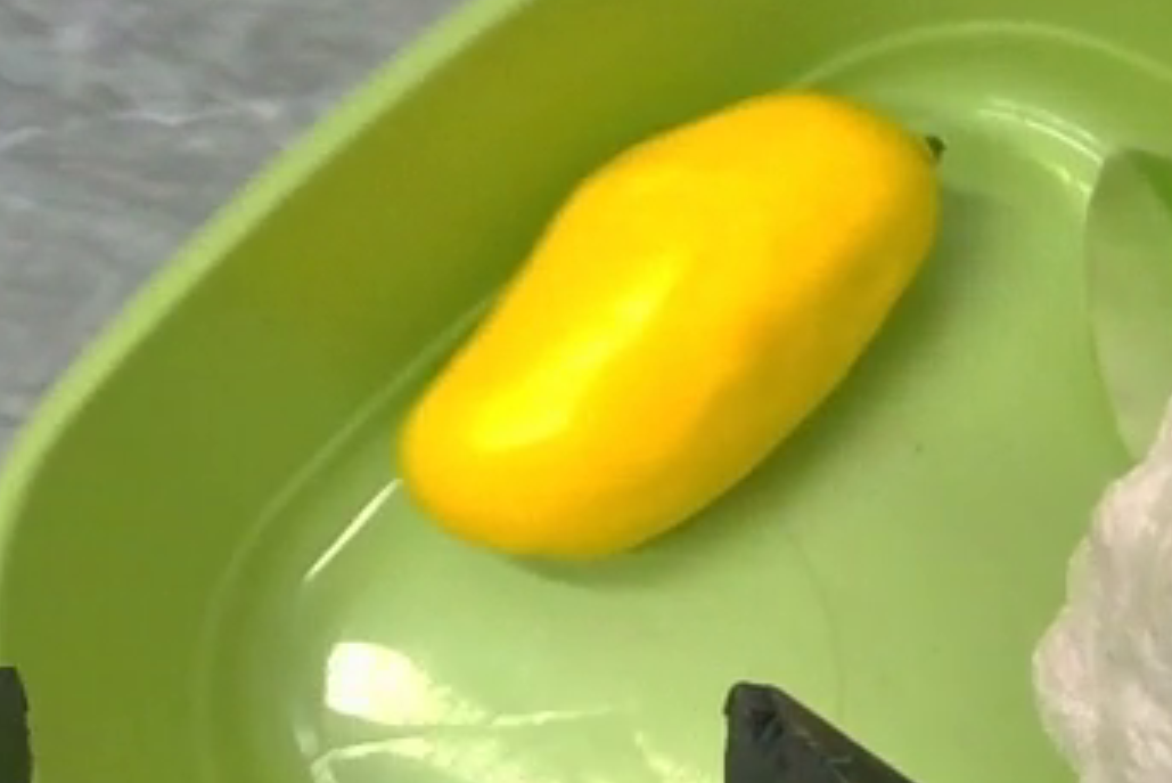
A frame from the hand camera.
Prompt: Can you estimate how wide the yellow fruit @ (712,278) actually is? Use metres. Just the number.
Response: 0.063

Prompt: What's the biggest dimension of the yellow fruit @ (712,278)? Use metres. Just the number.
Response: 0.107

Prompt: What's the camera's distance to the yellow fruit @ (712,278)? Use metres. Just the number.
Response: 0.279

